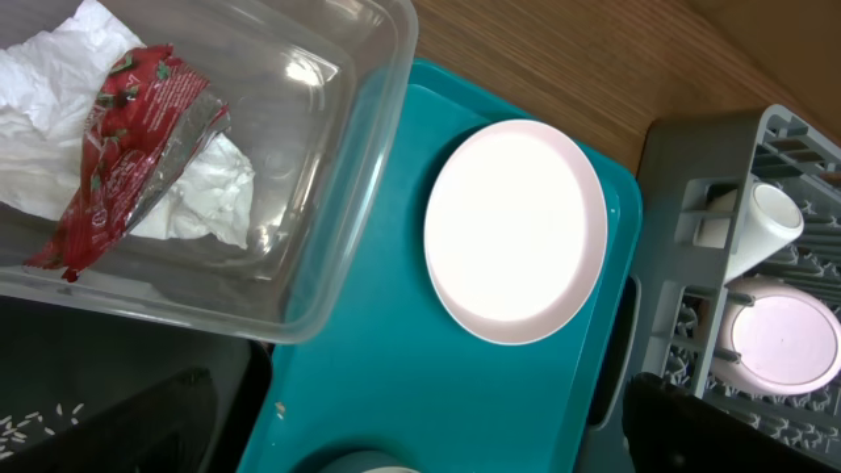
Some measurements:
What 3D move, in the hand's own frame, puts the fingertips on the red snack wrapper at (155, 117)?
left 133 millimetres / up 33 millimetres / forward 146 millimetres
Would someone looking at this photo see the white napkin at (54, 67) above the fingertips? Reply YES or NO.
YES
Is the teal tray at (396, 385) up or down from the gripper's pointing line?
down
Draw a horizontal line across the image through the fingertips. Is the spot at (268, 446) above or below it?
below
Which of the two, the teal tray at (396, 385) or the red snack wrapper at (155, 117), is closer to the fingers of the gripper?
the red snack wrapper
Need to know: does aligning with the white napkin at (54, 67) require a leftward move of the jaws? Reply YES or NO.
YES
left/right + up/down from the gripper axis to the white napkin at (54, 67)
left 188 millimetres / up 55 millimetres
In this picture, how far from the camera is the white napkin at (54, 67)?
around 216 millimetres
